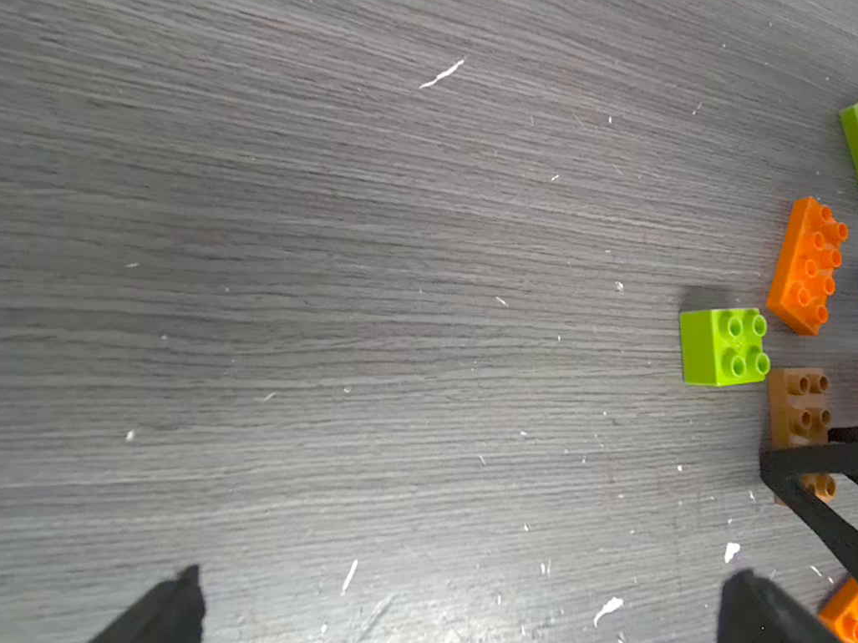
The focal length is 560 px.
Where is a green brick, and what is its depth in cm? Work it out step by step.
Location: (724, 359)
Opposite edges: (681, 350), (762, 344)
Size in pixels = √((762 − 681)² + (350 − 344)²) = 81 px
Actual size ≈ 3.7 cm
Distance from the camera = focal length × actual size / size in pixels = 560 × 3.7 / 81 = 25.6 cm
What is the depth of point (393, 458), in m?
0.199
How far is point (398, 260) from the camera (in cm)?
20.6
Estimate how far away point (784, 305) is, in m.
0.286
